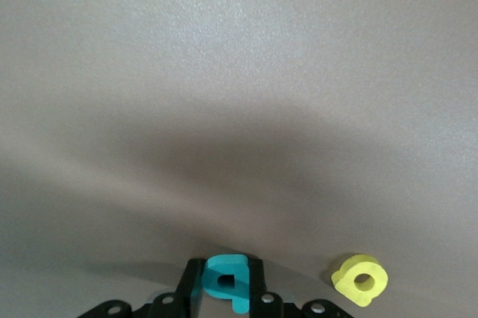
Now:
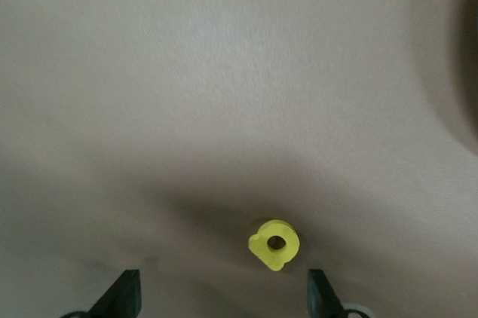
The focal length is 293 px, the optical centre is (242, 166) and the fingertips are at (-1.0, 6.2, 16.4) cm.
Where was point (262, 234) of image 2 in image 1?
[349, 274]
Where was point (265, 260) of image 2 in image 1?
[352, 297]
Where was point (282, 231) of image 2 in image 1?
[369, 268]
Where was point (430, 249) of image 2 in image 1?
out of view
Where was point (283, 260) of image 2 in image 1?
[371, 296]
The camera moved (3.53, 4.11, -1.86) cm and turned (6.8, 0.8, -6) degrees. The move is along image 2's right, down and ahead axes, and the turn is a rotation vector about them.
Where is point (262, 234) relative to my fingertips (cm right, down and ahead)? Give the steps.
Same point in image 1: (349, 274)
Lens distortion: small
Without the rotation = (349, 274) rotated by (-6.8, -0.8, 6) degrees = (336, 326)
Shift in y = 326 - 234 = 92 px
Pixels from centre = 326 - 166 = 160 px
Depth = (focal length × move down - pixels from centre × move ahead) / shift = (293 × 4.11 - 160 × (-1.86)) / 92 = (1204.23 - (-297.6)) / 92 = 1501.83 / 92 = 16.3 cm
Right of the camera = (x - centre x) × depth / focal length = (262 - 242) × 16.3 / 293 = 1.1 cm
Down from the camera = (y - centre y) × depth / focal length = (234 - 166) × 16.3 / 293 = 3.8 cm
From the fingertips = (right, down, depth) - fingertips = (1.1, 3.8, 16.3) - (-1.0, 6.2, 16.4) = (2.1, -2.4, -0.1) cm
Between the fingers? no
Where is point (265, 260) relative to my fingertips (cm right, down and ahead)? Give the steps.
Same point in image 1: (352, 297)
Lens distortion: small
Without the rotation = (352, 297) rotated by (-6.8, -0.8, 6) degrees = (337, 352)
Shift in y = 352 - 260 = 92 px
Pixels from centre = 352 - 166 = 186 px
Depth = (focal length × move down - pixels from centre × move ahead) / shift = (293 × 4.11 - 186 × (-1.86)) / 92 = (1204.23 - (-345.96)) / 92 = 1550.19 / 92 = 16.8 cm
Right of the camera = (x - centre x) × depth / focal length = (265 - 242) × 16.8 / 293 = 1.3 cm
Down from the camera = (y - centre y) × depth / focal length = (260 - 166) × 16.8 / 293 = 5.4 cm
From the fingertips = (right, down, depth) - fingertips = (1.3, 5.4, 16.8) - (-1.0, 6.2, 16.4) = (2.3, -0.8, 0.4) cm
Between the fingers? maybe
